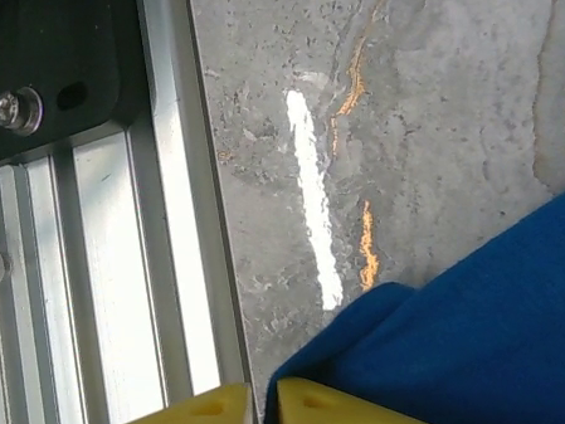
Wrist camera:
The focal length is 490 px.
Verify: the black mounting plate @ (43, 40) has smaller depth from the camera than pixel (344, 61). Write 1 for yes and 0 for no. 0
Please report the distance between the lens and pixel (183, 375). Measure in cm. 12.3 centimeters
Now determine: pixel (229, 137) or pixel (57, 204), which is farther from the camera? Pixel (57, 204)
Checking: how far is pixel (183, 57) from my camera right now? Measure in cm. 12.4 centimeters
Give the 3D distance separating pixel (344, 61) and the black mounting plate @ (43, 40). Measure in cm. 8.4 centimeters
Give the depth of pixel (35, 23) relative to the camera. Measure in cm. 13.3 centimeters
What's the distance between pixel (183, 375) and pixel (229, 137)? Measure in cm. 6.1 centimeters
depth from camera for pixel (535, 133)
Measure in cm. 9.2 centimeters
